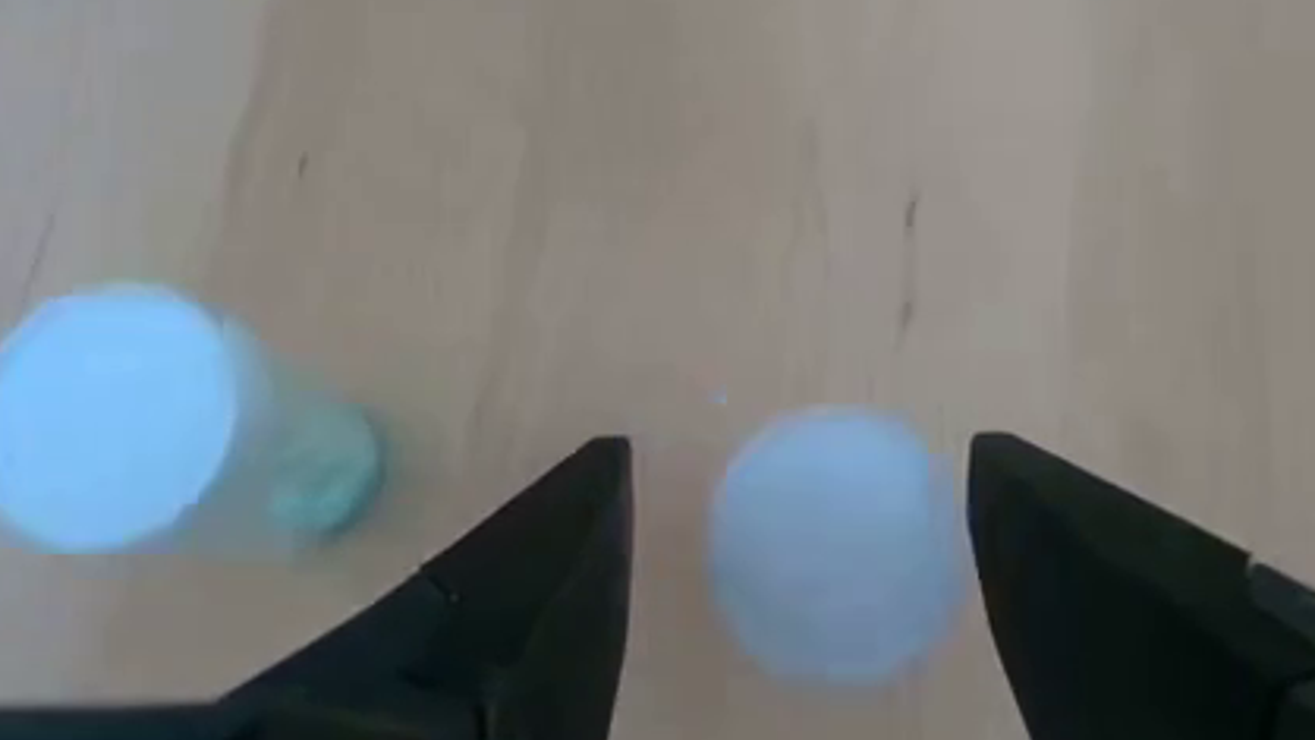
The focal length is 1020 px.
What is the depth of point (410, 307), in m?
0.17
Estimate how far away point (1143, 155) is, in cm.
17.6
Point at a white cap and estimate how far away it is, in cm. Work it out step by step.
Pixel: (108, 414)
Edge pixels: (88, 292), (120, 549)
Size in the image = √((120 − 88)² + (549 − 292)²) = 259 px
True size ≈ 2.6 cm
Depth = focal length × true size ÷ size in the image = 1020 × 2.6 ÷ 259 = 10.2 cm
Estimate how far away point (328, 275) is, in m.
0.17
